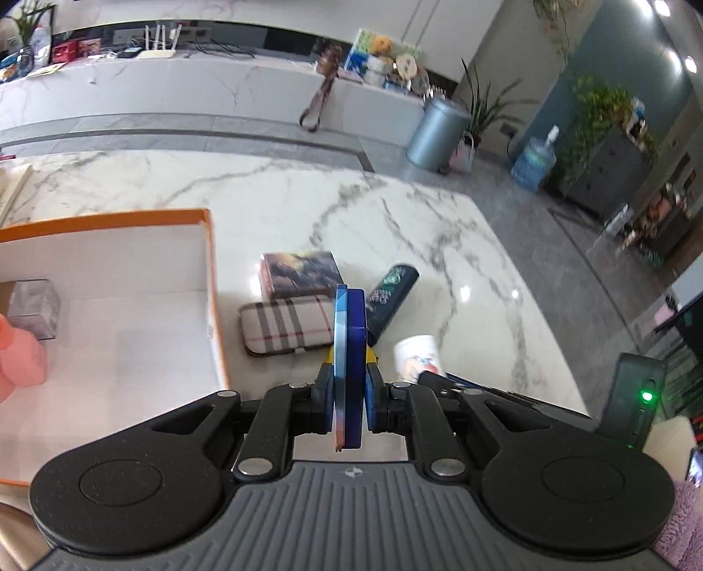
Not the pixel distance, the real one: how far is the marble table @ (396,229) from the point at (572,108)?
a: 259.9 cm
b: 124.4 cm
a
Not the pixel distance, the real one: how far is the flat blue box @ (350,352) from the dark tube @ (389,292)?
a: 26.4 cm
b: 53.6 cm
a
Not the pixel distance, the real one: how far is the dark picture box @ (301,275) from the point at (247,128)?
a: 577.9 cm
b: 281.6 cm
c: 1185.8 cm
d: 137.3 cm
d
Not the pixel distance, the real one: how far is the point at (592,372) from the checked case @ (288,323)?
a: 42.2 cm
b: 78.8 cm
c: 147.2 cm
c
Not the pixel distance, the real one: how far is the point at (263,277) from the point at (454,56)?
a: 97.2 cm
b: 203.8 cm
b
